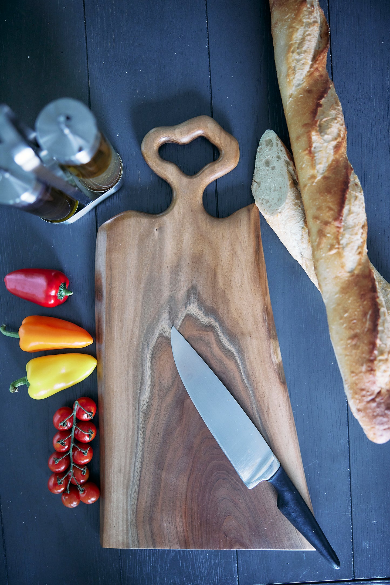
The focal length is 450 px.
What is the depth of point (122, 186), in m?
0.567
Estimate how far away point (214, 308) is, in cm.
54.4
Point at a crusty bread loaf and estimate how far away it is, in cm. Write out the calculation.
Position in the image: (282, 199)
Edges: (262, 134), (317, 288)
Apparent size = sqrt((317 - 262)^2 + (288 - 134)^2) = 164 px
Physical size: about 19.3 cm
Distance = focal length * physical size / apparent size = 450 * 19.3 / 164 = 53.0 cm
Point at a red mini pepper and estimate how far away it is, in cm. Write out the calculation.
Position in the image: (39, 285)
Edges: (4, 279), (72, 293)
Apparent size = sqrt((72 - 4)^2 + (293 - 279)^2) = 69 px
Physical size: about 8.4 cm
Distance = focal length * physical size / apparent size = 450 * 8.4 / 69 = 54.8 cm
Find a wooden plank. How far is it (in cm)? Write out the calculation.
Position in the image: (148, 376)
Edges: (180, 125), (192, 546)
Apparent size = sqrt((192 - 180)^2 + (546 - 125)^2) = 421 px
Physical size: about 50.8 cm
Distance = focal length * physical size / apparent size = 450 * 50.8 / 421 = 54.3 cm
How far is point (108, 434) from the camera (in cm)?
53.8
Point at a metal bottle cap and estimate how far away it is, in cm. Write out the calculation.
Position in the image: (68, 131)
Edges: (48, 103), (89, 161)
Apparent size = sqrt((89 - 48)^2 + (161 - 103)^2) = 71 px
Physical size: about 6.7 cm
Distance = focal length * physical size / apparent size = 450 * 6.7 / 71 = 42.5 cm
